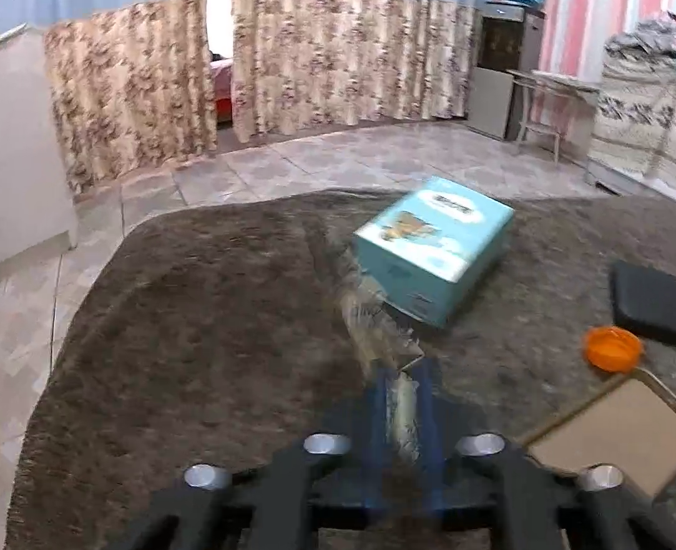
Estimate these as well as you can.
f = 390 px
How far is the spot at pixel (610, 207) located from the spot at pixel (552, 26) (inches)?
Close to 103.5 inches.

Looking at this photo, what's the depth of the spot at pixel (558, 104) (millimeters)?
It's 2068 millimeters away.

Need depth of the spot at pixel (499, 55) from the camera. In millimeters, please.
Somewhere near 2220 millimeters.

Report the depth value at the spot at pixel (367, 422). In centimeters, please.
Its depth is about 8.5 centimeters.

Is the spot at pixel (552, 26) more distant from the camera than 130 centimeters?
Yes.

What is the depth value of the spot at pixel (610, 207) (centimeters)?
Roughly 35.6 centimeters from the viewpoint.

